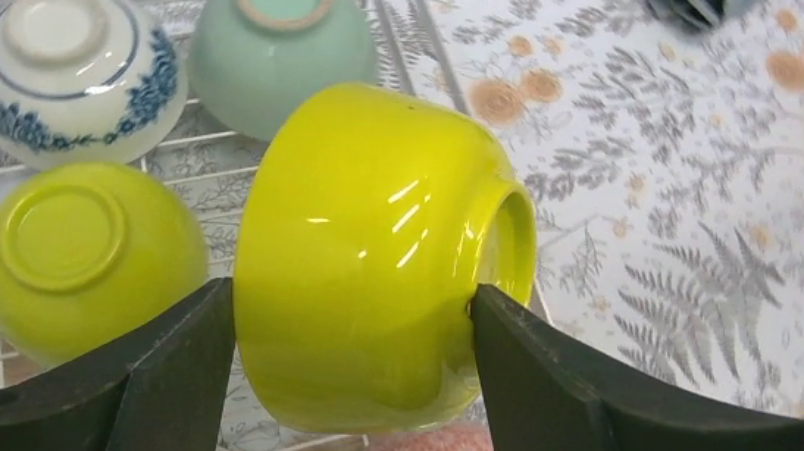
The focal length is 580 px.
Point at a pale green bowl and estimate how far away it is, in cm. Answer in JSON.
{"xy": [280, 33], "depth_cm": 30.4}
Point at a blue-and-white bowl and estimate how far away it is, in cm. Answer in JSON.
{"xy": [81, 80], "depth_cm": 29.3}
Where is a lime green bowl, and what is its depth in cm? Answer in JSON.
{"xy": [91, 249], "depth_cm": 25.1}
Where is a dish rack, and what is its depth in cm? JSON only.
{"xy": [231, 157], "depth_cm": 38.8}
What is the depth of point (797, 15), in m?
0.498
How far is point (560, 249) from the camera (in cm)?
39.2
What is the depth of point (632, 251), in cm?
39.8
